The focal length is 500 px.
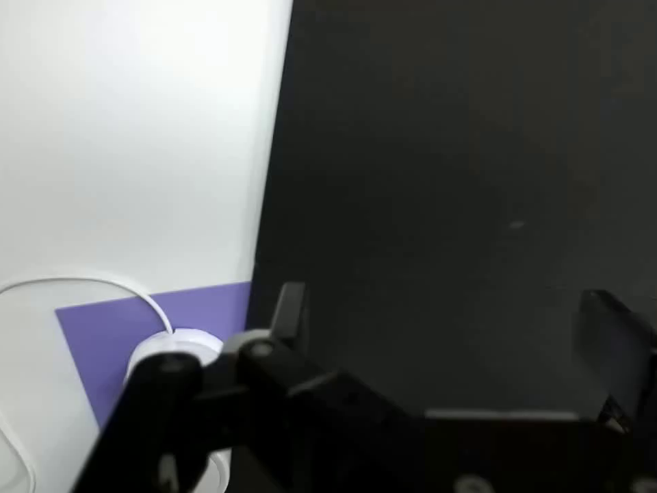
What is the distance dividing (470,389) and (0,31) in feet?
2.425

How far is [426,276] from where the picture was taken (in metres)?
0.671

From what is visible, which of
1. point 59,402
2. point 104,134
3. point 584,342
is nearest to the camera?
point 584,342

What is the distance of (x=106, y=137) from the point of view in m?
0.531

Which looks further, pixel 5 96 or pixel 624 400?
pixel 5 96

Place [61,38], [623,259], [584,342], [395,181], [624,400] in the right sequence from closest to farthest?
[624,400] → [584,342] → [61,38] → [395,181] → [623,259]

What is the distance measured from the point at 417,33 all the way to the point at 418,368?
1.517 ft

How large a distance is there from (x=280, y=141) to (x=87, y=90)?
19.5 cm

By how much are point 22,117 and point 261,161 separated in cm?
23.6

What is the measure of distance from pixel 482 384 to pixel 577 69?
0.475 metres

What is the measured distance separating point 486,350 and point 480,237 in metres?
0.197

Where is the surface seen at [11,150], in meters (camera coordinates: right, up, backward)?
(-0.320, 0.096, -0.523)

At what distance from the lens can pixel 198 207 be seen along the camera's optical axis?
58.1 cm

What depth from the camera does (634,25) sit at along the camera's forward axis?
560mm

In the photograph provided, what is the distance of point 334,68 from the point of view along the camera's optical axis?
53.3 cm

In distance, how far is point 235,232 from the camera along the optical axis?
60.3cm

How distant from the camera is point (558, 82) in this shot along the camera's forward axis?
57.7 cm

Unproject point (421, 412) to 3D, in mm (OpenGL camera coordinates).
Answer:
(147, -262, -784)

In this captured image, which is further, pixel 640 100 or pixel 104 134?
pixel 640 100

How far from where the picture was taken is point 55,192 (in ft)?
1.801

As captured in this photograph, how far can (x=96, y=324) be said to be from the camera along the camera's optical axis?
625 millimetres

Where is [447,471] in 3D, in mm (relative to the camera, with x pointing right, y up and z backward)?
(17, -32, -71)

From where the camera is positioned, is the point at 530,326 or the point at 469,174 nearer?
the point at 469,174
